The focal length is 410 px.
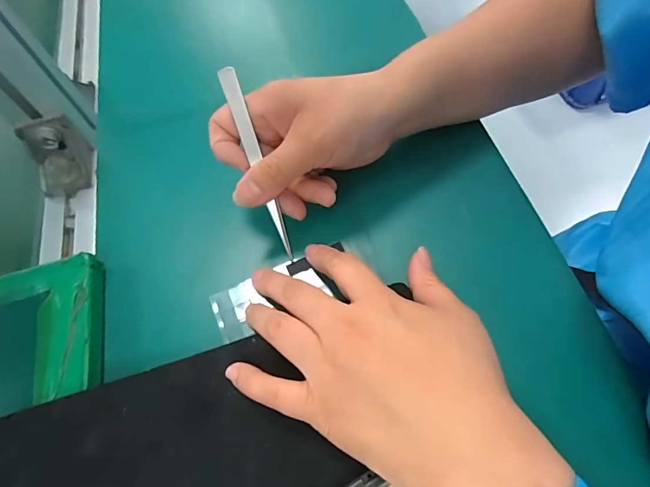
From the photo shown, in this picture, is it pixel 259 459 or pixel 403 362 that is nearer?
pixel 403 362

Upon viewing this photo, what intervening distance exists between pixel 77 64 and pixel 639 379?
535mm

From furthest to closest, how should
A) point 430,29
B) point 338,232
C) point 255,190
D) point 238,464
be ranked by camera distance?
1. point 430,29
2. point 338,232
3. point 255,190
4. point 238,464

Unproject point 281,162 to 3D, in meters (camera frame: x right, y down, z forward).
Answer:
(-0.025, -0.047, 0.240)

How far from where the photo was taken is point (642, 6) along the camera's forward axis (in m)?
0.220

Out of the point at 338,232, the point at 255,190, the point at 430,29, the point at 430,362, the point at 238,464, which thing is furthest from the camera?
the point at 430,29

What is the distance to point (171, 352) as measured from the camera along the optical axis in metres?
0.245

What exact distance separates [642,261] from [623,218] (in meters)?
0.029

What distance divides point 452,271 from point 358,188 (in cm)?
8.6

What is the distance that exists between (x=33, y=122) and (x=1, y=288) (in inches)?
4.82

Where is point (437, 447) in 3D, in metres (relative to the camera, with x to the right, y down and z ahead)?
(0.044, 0.079, 0.156)

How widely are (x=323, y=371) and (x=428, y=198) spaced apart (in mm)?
157

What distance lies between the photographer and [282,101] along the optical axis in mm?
242

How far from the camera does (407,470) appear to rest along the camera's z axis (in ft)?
0.534

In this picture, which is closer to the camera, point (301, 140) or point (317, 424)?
point (317, 424)

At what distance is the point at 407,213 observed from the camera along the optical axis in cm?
29.2

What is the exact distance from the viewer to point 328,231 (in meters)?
0.279

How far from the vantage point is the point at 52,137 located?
1.014ft

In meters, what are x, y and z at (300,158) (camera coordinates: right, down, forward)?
(-0.014, -0.049, 0.238)

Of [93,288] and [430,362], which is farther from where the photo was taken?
[93,288]

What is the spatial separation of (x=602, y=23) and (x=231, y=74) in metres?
0.233

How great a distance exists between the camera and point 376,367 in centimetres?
18.2

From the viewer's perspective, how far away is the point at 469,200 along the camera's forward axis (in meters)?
0.293
